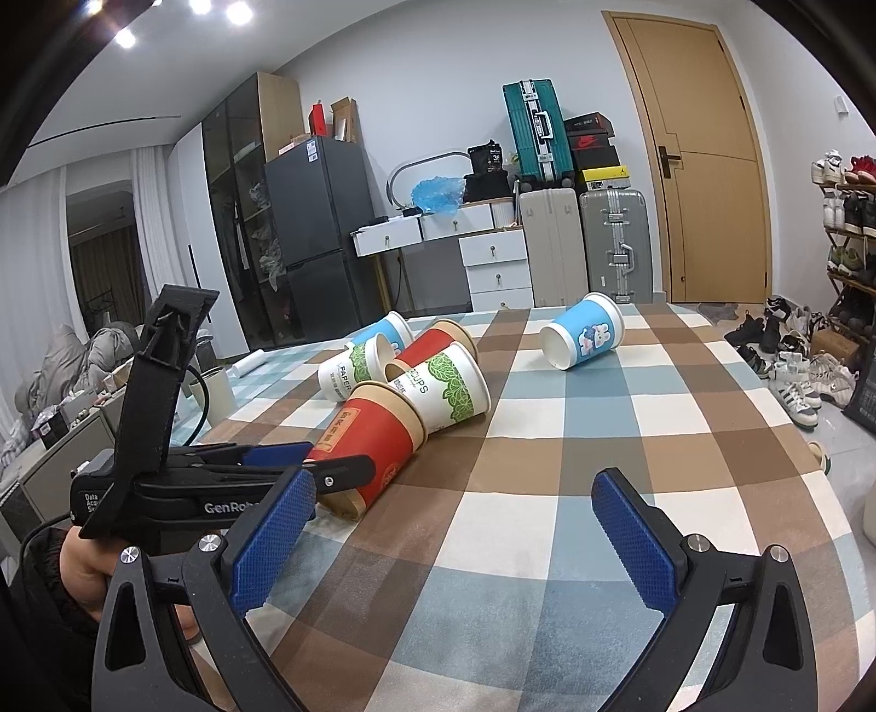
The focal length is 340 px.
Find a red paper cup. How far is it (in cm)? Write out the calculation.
Position in the image: (378, 424)
Edge pixels: (331, 423), (394, 476)
Size in pixels = √((394 − 331)² + (476 − 423)²) = 82 px
True size ≈ 5.8 cm
Distance = focal length × true size / size in pixels = 340 × 5.8 / 82 = 24.0 cm
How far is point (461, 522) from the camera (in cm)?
20.2
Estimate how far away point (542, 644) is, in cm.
11.6
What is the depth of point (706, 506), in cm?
15.5
